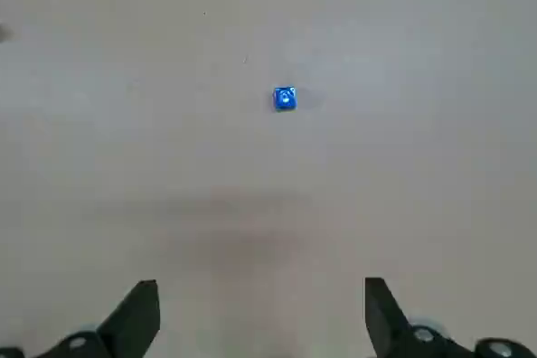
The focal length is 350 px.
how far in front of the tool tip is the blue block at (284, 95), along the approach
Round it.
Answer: 42 cm
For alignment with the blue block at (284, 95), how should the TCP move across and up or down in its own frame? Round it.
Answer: 1 cm to the right, 11 cm up
